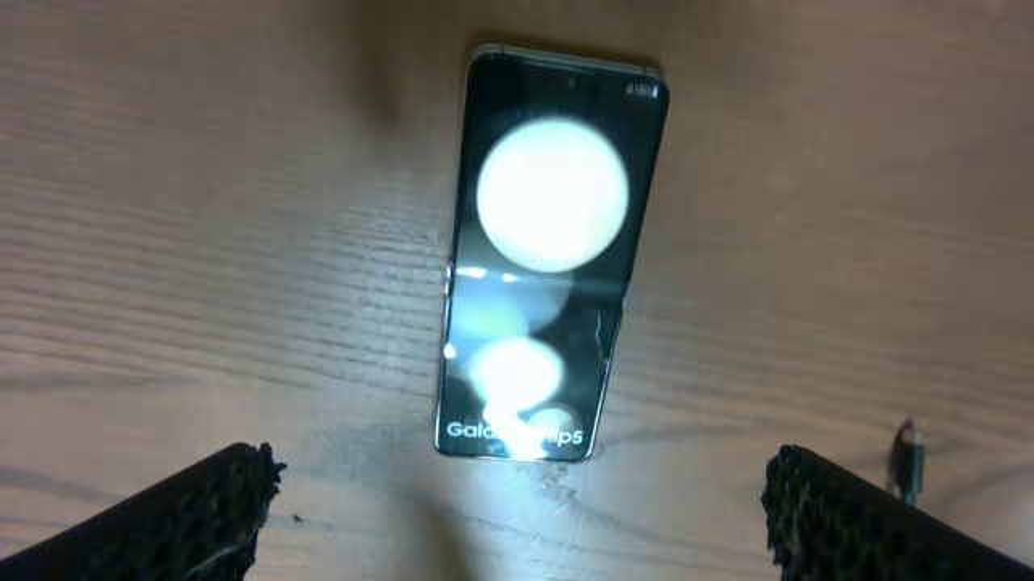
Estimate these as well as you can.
To fit around the phone, the fingers should spread 0.070 metres.
Along its longest axis, the phone measures 0.164 metres.
Looking through the camera, the phone is about 0.182 metres away.
